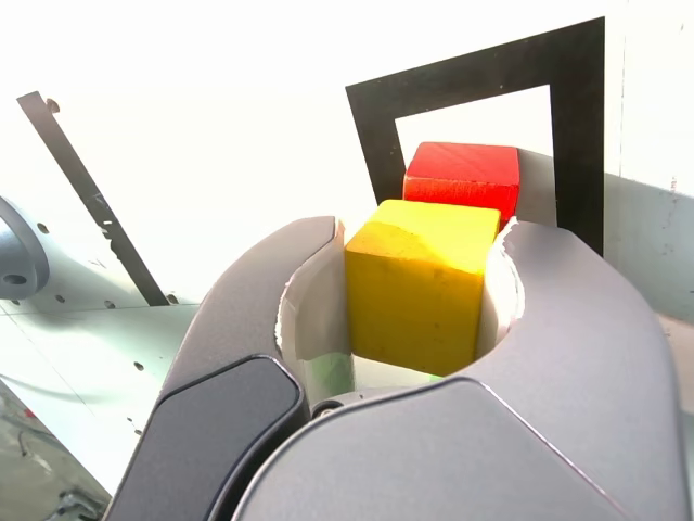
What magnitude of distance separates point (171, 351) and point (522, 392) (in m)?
0.32

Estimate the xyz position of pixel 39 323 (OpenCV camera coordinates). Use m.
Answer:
(-0.268, 0.055, 0.369)

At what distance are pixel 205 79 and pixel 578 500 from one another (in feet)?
0.69

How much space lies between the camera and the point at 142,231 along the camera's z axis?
26.8 cm

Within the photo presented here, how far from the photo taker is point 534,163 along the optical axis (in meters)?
0.18

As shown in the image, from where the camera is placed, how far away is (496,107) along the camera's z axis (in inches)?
6.69

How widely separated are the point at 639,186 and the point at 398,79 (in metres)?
0.11

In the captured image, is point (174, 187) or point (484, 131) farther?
point (174, 187)

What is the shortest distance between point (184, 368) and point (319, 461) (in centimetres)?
3.2

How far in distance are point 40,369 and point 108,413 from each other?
0.258 ft

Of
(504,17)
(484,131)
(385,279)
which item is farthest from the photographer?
(484,131)

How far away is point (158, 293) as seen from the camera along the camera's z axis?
297 millimetres

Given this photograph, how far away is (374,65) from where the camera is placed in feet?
0.57

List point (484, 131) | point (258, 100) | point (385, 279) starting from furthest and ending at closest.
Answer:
point (258, 100), point (484, 131), point (385, 279)

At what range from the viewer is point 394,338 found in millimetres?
118

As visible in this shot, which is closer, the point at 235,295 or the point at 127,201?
the point at 235,295

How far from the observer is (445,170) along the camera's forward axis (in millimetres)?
156

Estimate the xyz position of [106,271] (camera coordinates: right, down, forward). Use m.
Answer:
(-0.170, 0.008, 0.301)

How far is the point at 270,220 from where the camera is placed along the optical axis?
0.766 ft

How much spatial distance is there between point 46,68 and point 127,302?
0.527 feet

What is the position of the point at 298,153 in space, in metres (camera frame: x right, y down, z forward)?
(-0.022, -0.052, 0.206)

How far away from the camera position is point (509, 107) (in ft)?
0.55

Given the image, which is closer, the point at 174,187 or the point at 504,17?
the point at 504,17
